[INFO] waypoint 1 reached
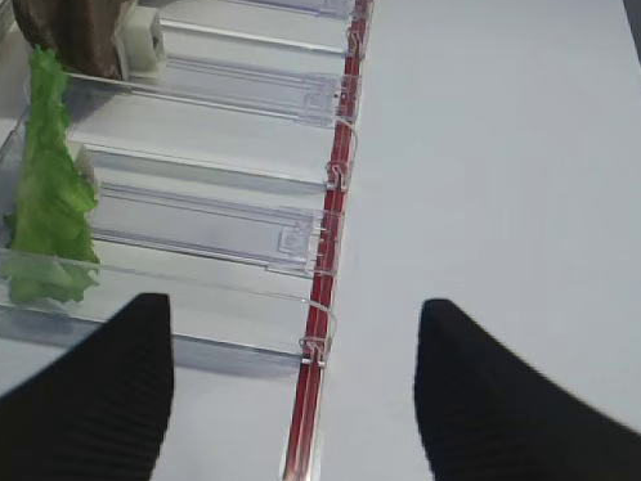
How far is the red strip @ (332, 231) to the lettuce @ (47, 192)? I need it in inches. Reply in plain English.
Close to 5.9 inches.
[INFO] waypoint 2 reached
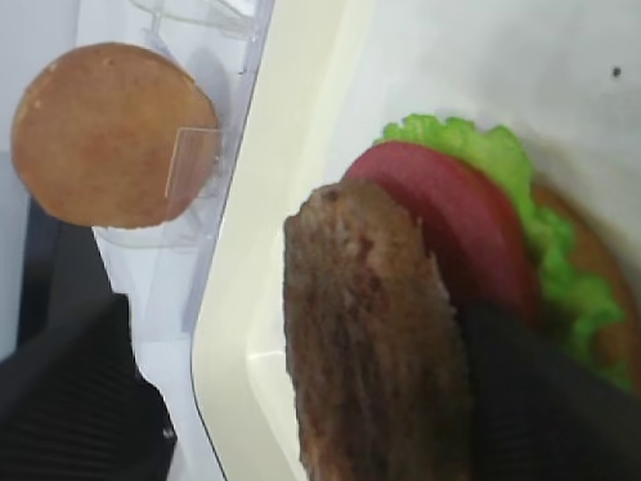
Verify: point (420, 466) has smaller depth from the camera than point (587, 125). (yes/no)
Yes.
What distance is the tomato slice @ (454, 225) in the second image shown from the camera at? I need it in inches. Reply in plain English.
Around 5.4 inches.
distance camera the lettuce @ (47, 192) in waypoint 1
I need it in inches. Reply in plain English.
The camera is 10.1 inches from the lettuce @ (47, 192) in waypoint 1.
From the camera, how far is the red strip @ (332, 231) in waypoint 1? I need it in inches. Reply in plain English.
13.6 inches from the camera.
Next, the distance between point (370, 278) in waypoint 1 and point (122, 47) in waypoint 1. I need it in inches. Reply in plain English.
Approximately 7.8 inches.
